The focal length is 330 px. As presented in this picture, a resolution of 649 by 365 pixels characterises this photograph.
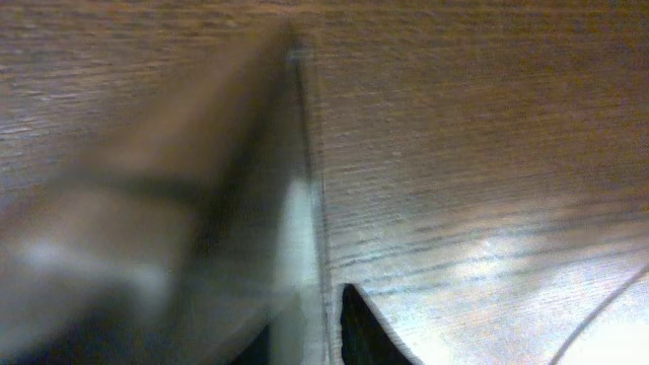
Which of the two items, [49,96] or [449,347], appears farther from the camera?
[449,347]

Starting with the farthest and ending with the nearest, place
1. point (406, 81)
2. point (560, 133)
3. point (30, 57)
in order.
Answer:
point (560, 133)
point (406, 81)
point (30, 57)

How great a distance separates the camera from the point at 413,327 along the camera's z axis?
14.0 cm

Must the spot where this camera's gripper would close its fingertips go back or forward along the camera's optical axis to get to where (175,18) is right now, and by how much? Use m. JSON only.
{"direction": "back", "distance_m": 0.019}

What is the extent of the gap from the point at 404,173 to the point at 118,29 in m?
0.09

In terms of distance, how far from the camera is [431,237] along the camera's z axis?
123 millimetres

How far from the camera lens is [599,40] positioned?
0.355 feet

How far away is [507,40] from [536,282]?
111 mm

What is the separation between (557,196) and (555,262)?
3.6cm

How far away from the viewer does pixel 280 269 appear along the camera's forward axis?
113 millimetres

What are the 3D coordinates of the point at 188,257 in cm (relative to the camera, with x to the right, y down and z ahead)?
(-4.1, 2.2, 9.9)

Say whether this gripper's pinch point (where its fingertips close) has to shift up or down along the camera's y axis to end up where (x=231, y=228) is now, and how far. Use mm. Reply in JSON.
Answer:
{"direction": "up", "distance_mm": 20}

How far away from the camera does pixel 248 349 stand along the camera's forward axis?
2.31 inches

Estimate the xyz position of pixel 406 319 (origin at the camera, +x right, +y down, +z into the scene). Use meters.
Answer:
(0.034, 0.057, 0.137)

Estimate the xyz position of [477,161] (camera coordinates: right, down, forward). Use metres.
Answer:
(0.053, -0.008, 0.115)

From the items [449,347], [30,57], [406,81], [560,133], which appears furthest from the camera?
[449,347]

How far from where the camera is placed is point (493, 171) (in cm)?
11.8

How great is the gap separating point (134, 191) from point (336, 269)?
69 millimetres

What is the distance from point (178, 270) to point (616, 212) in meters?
0.18

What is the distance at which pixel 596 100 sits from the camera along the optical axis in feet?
0.39

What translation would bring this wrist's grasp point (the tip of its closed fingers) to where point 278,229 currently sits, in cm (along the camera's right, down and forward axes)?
(-1.4, -1.9, 1.1)

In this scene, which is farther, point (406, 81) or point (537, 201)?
point (537, 201)

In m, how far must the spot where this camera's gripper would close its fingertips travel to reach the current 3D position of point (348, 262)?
0.02

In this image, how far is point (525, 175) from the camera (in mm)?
123

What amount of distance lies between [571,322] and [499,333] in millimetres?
47

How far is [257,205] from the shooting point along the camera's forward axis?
0.10m
